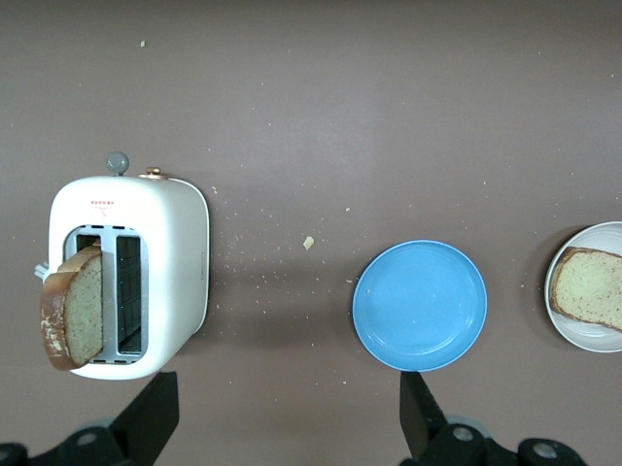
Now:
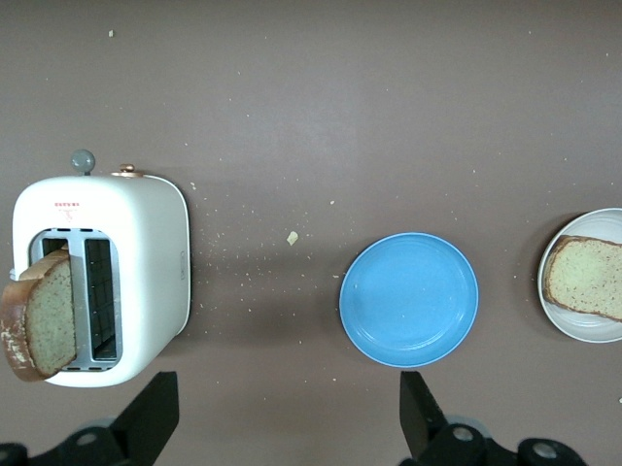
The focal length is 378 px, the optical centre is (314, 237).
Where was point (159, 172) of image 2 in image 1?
[183, 175]
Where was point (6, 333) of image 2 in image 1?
[46, 321]
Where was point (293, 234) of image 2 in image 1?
[310, 239]
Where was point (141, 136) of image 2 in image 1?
[166, 141]
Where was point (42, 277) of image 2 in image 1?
[78, 270]
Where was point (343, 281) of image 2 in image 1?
[356, 285]
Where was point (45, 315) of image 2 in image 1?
[79, 306]
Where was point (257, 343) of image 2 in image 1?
[270, 344]
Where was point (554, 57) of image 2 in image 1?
[562, 77]
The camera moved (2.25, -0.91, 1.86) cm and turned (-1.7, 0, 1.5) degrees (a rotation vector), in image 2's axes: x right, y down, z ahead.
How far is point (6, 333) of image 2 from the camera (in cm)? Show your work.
In image 1: (46, 321)
Lens distortion: small
Without the rotation = (46, 321) rotated by (1.7, 0, -1.5) degrees = (50, 316)
Disparity in x = 50 - 6 = 44 px
Pixels from centre = 50 - 314 = -264 px
Depth = (focal length * move right - pixels from centre * move ahead) / disparity = (378 * 2.25 - (-264) * 1.86) / 44 = (850.5 - (-491.04)) / 44 = 1341.54 / 44 = 30.5 cm
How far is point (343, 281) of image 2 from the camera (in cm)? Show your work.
In image 1: (356, 285)
Lens distortion: small
Without the rotation = (356, 285) rotated by (1.7, 0, -1.5) degrees = (357, 273)
Disparity in x = 357 - 343 = 14 px
Pixels from centre = 357 - 314 = 43 px
Depth = (focal length * move right - pixels from centre * move ahead) / disparity = (378 * 2.25 - 43 * 1.86) / 14 = (850.5 - 79.98) / 14 = 770.52 / 14 = 55.0 cm
